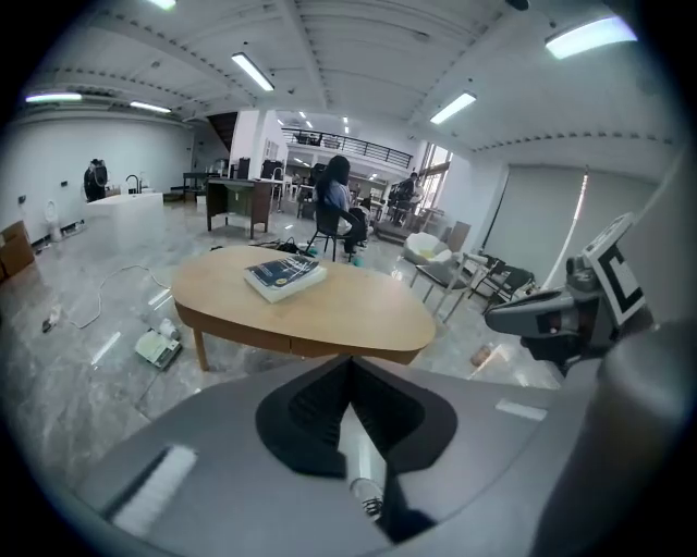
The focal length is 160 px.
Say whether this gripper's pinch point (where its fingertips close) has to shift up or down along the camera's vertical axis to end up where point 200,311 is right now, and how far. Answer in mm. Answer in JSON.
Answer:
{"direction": "down", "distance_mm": 47}

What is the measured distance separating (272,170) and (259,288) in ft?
14.874

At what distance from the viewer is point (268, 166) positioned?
143.83 inches

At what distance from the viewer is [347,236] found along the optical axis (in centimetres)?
180.4

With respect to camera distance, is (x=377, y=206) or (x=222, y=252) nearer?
(x=222, y=252)

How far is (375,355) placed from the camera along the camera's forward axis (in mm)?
434

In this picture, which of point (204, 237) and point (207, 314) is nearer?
point (207, 314)

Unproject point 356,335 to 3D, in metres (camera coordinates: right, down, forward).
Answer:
(0.025, 0.170, 0.449)

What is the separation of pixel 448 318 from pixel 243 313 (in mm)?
1598

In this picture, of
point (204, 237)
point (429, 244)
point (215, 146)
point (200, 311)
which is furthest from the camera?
point (215, 146)

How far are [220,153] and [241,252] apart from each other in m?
6.329

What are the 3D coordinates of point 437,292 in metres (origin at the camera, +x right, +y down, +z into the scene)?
(1.169, 0.217, 1.993)

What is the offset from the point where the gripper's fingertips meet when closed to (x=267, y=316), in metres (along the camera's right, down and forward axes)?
(-0.233, 0.060, 0.317)

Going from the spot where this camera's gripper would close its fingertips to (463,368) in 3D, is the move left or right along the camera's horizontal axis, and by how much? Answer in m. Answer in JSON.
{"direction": "right", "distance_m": 0.829}

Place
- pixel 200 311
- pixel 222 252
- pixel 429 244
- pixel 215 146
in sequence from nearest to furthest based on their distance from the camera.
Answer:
pixel 200 311, pixel 222 252, pixel 429 244, pixel 215 146

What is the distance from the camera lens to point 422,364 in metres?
0.941

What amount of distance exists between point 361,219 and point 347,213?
51.3 centimetres

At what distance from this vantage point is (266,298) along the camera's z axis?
48.3 cm

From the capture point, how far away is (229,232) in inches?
82.44

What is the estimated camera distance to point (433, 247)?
9.872 ft

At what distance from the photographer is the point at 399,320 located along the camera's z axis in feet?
1.809

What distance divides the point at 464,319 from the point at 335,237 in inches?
65.11

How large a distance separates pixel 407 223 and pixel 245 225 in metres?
4.088

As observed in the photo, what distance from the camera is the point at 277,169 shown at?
3.614 m

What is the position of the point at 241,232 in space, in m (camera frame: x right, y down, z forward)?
(-1.603, -0.654, 2.190)

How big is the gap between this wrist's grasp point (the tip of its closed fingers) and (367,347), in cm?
34.3

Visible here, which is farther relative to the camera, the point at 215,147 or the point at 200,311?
the point at 215,147
